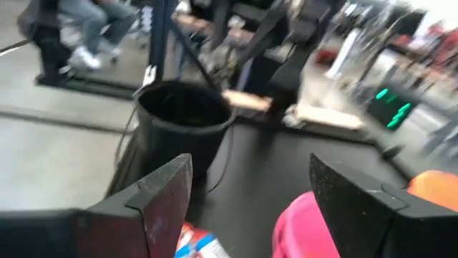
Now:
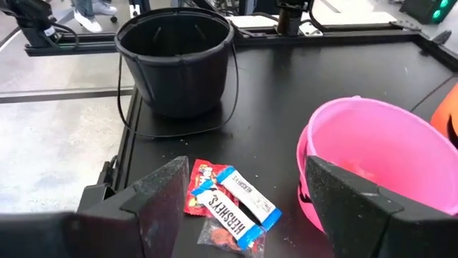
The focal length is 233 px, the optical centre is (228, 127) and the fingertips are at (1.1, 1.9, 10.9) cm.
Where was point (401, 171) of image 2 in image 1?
out of view
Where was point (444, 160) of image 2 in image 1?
out of view
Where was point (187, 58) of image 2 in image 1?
[194, 131]
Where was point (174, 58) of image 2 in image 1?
[183, 128]
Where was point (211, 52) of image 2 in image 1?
[214, 131]
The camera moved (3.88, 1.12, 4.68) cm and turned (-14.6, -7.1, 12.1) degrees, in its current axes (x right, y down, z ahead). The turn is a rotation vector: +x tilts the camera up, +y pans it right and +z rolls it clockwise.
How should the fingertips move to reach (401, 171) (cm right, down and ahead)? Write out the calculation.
Match in image 1: out of view, so can't triangulate
Depth ≈ 27.7 cm
Right of the camera ≈ 20.8 cm
Down from the camera ≈ 5.3 cm
Offset = (right, down, depth) - fingertips = (20.8, 5.3, 27.7) - (1.1, 1.9, 10.9) = (19.7, 3.4, 16.8) cm
Would the fingertips close on that exact spot? no
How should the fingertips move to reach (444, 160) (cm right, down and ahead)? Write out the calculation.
Match in image 1: out of view, so can't triangulate
Depth ≈ 23.1 cm
Right of the camera ≈ 21.6 cm
Down from the camera ≈ 3.3 cm
Offset = (right, down, depth) - fingertips = (21.6, 3.3, 23.1) - (1.1, 1.9, 10.9) = (20.5, 1.4, 12.2) cm
Would the fingertips close on that exact spot? no
